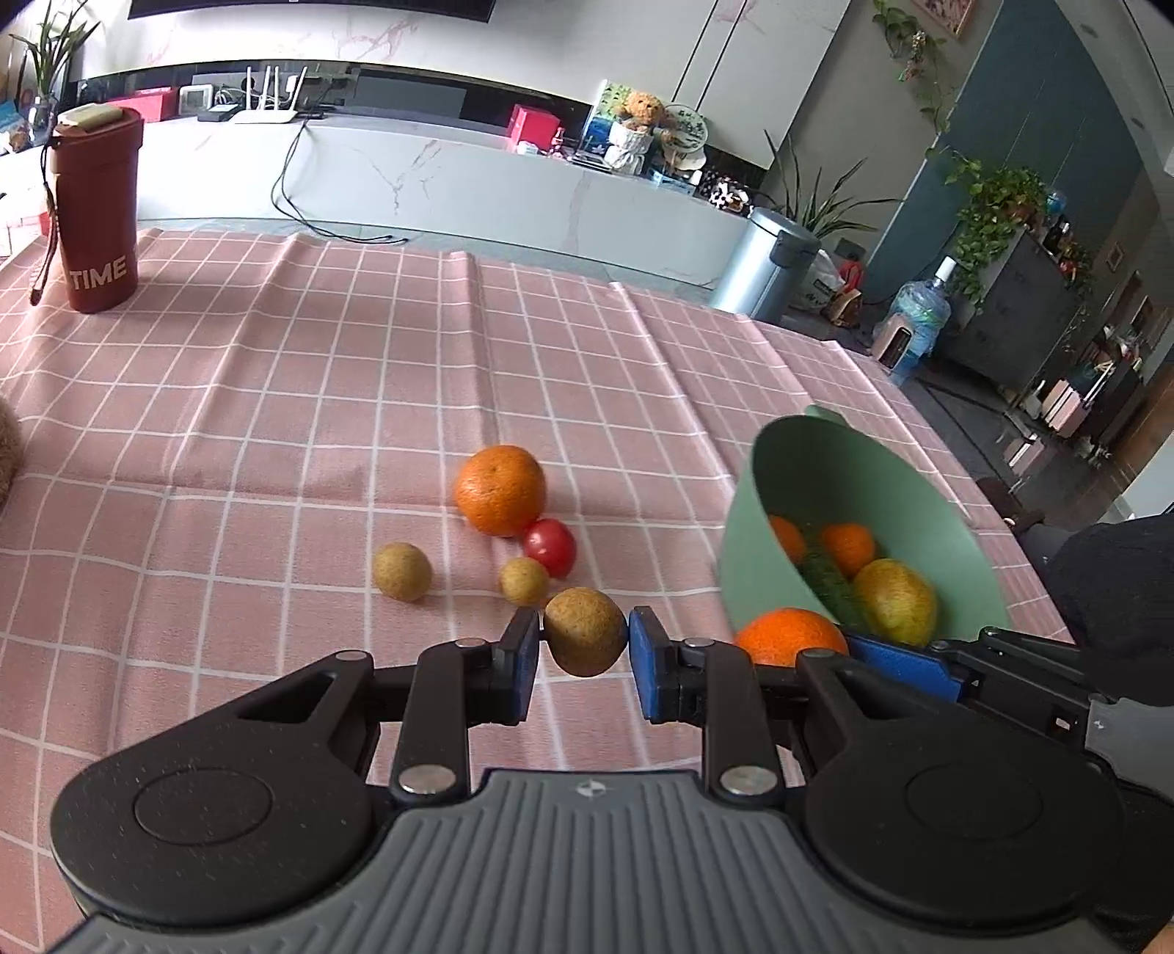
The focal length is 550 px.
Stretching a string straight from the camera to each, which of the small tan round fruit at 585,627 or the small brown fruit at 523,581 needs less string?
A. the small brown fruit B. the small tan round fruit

B

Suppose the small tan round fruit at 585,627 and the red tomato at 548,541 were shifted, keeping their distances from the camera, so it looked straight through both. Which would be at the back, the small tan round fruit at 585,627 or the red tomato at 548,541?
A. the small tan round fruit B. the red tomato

B

